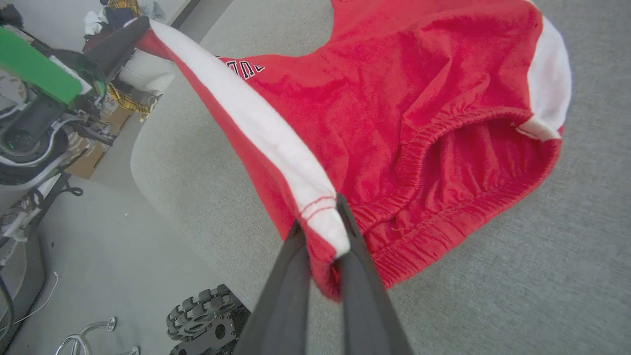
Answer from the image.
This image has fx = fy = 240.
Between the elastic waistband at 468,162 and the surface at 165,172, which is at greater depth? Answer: surface at 165,172
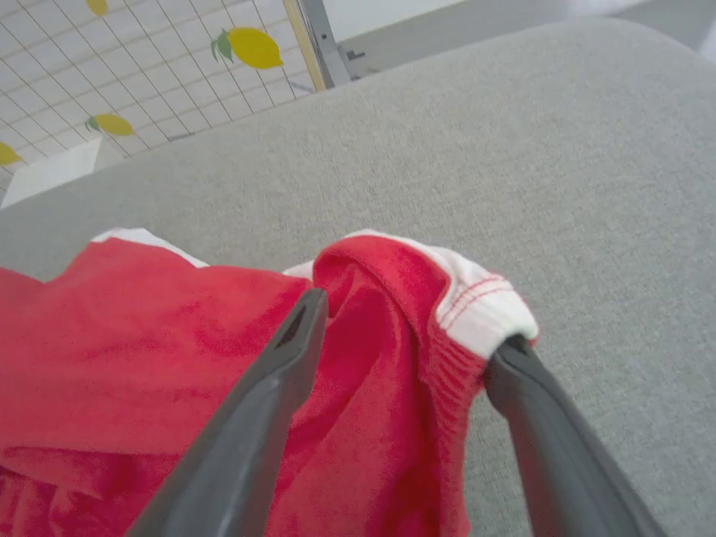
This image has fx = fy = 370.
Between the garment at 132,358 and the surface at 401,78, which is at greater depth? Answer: surface at 401,78
